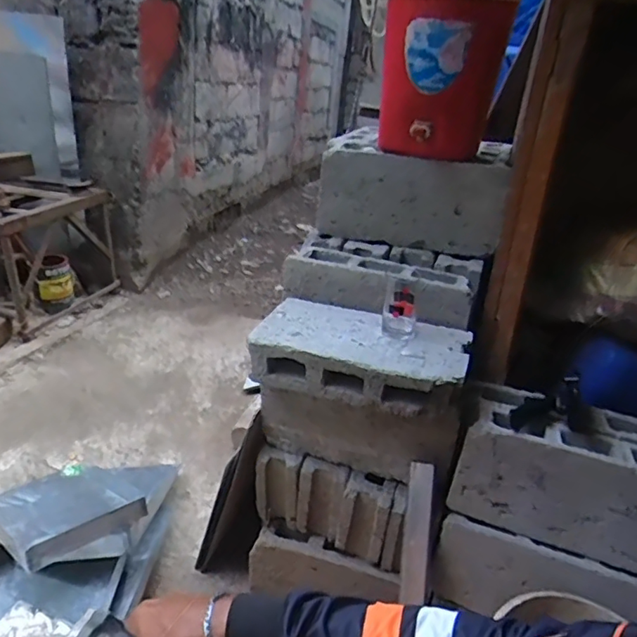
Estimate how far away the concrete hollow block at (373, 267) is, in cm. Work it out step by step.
Edges: (285, 260), (475, 296)
Actual size ≈ 41.4 cm
Size in the image = √((475 - 285)² + (296 - 260)²) = 193 px
Focal length ≈ 530 px
Depth = focal length · actual size / size in the image = 530 · 41.4 / 193 = 113.7 cm
